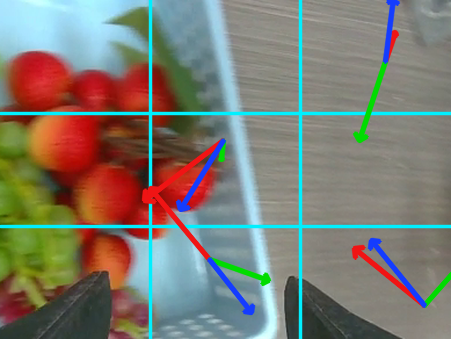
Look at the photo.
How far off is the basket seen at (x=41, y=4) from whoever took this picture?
~0.308 m.
